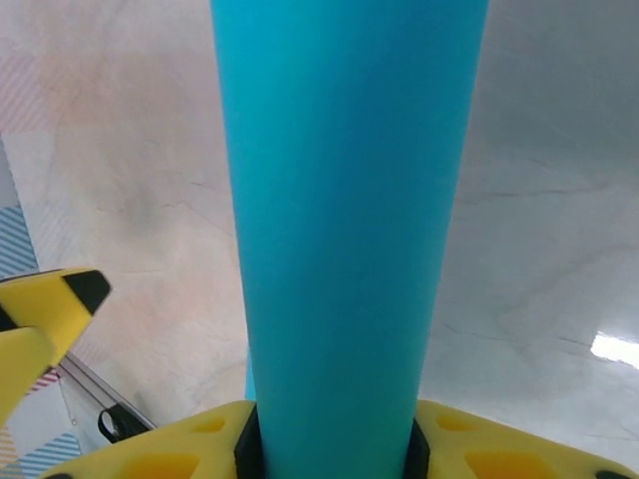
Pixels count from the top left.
### Between the point at x=483, y=240 and the paper plane at x=346, y=197, how far is it? Write numbers in words.
twelve centimetres

### Work out how much farther the point at x=497, y=198 lies from the camera than the point at x=149, y=476 does. Write numbers in words.
eight centimetres

### What's the length of the vector from the point at x=474, y=455 to the point at x=503, y=194? Write numbers in words.
ten centimetres

### Guess how far the paper plane at x=346, y=197 is from the lens. Write numbers in words.
five centimetres

### distance camera the point at x=503, y=194
Write numbers in words.
fifteen centimetres

### So how far away from us is the point at x=96, y=348 in this picture? Write numbers in words.
fifty-one centimetres

### What's the z-distance of the point at x=167, y=341 from the camera? Write numbers in words.
thirty-seven centimetres

### How far does the point at x=474, y=455 lie from the point of view of this shot? Write numbers in words.
seven centimetres

